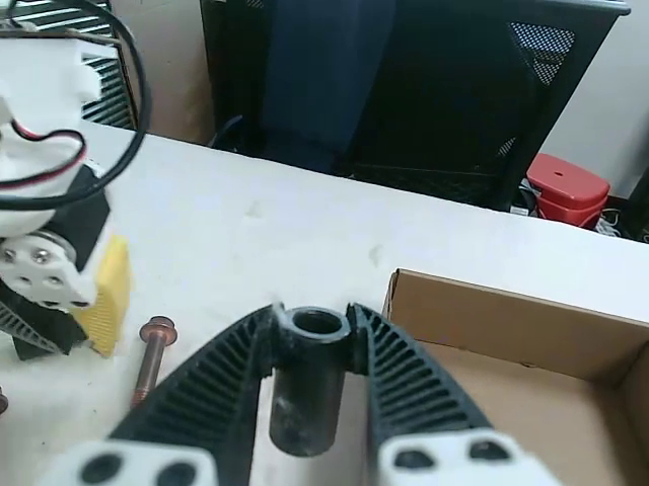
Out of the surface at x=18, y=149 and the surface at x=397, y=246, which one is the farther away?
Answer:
The surface at x=397, y=246 is further.
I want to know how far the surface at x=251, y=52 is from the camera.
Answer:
I'd estimate 0.667 meters.
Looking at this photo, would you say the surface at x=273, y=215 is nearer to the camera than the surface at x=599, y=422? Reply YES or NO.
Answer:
NO
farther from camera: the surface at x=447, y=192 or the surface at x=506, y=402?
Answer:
That's the surface at x=447, y=192.
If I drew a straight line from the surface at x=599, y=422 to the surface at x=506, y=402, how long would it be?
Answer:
approx 0.055 meters
